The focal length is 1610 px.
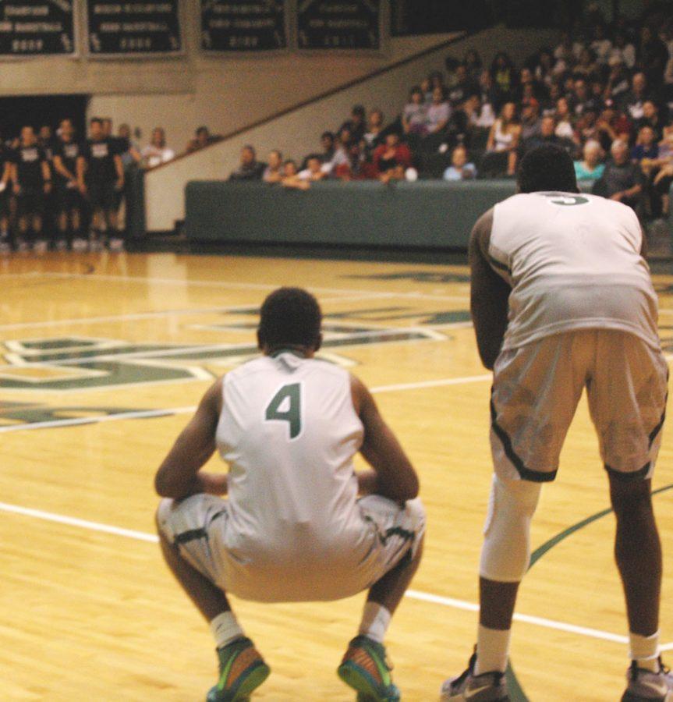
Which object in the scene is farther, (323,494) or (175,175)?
(175,175)

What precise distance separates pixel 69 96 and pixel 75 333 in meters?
13.1

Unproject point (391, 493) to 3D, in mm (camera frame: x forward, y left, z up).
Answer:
(3969, -137, -351)

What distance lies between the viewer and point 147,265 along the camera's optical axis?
1992 centimetres

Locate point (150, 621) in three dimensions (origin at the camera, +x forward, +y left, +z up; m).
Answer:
(4.73, 0.55, -0.79)

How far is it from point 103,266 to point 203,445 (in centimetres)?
1626

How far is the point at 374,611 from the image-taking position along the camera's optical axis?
12.9 ft

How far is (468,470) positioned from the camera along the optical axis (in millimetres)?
7102

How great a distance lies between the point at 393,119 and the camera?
2594cm

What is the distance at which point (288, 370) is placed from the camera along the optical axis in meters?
3.92

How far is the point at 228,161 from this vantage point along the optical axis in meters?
24.9

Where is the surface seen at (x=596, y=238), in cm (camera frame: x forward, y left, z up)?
(381, -62, 27)

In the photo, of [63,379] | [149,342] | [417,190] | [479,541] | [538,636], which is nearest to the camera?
[538,636]

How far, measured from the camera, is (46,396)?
9477 millimetres

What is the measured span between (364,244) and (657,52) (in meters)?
5.10

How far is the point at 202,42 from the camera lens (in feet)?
84.3

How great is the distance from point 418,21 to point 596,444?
20.2 metres

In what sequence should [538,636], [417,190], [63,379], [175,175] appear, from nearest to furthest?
[538,636], [63,379], [417,190], [175,175]

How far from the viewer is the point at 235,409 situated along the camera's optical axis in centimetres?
386

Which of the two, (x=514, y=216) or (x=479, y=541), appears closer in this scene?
(x=514, y=216)

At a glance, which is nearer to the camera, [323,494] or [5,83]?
[323,494]

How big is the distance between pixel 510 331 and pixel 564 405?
0.22 metres

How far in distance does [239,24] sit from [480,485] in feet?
65.8
